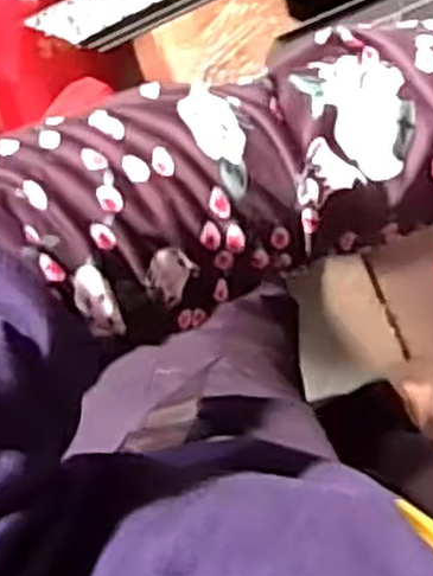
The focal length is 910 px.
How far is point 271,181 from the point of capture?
0.290 metres

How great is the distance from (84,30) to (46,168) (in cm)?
30.4

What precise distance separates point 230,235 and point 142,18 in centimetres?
31.2

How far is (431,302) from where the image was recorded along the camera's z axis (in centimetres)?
128.2

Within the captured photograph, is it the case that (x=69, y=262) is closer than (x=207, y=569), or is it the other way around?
(x=207, y=569)

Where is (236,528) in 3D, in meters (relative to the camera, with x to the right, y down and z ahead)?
(0.006, 0.067, 0.259)

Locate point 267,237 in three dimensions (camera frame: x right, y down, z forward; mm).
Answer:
(17, -17, 298)

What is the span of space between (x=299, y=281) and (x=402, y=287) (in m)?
0.146

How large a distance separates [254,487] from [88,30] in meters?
0.361

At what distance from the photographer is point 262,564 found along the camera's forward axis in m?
0.247

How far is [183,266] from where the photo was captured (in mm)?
295

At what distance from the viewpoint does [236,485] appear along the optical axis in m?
0.290

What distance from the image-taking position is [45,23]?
555 millimetres

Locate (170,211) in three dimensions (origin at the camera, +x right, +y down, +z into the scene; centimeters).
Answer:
(-1.5, -2.4, 28.4)

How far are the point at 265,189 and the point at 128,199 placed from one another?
0.044 m

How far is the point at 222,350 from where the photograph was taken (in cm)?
65.7

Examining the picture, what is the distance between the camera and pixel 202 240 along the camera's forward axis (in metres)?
0.290

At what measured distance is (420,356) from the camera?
1.300m

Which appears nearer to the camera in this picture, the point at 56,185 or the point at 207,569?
the point at 207,569

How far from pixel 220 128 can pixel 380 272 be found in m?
1.006
